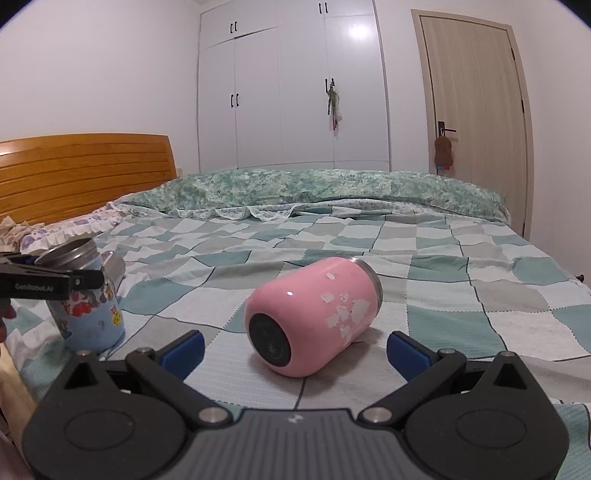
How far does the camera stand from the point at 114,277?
0.376 m

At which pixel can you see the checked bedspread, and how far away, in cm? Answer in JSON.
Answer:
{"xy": [445, 266], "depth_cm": 41.5}

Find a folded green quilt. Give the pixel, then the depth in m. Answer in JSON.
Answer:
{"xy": [315, 190], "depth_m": 1.023}

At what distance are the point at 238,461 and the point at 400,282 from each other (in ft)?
1.247

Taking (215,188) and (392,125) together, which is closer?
(215,188)

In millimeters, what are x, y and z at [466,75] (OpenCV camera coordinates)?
(1325, -1336, 1609)

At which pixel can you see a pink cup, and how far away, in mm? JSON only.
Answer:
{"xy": [315, 319], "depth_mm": 188}

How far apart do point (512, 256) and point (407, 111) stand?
181.1 centimetres

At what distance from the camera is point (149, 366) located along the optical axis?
2.86 inches

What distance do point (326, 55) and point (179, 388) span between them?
2.462m

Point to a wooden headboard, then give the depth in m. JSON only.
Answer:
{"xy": [70, 172], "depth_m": 1.213}

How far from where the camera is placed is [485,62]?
1.512 m

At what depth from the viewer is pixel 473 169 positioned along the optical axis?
70.17 inches

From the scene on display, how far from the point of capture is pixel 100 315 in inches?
8.88

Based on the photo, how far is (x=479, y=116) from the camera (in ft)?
5.458

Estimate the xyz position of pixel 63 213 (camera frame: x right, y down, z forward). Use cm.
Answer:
(-130.4, -19.1, 117.0)

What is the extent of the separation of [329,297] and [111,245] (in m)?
0.805

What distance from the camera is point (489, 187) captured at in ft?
5.792

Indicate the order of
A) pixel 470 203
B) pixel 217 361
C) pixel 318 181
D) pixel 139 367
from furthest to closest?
1. pixel 318 181
2. pixel 470 203
3. pixel 217 361
4. pixel 139 367

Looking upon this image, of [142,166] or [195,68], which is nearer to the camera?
[142,166]

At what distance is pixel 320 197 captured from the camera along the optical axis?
39.09 inches
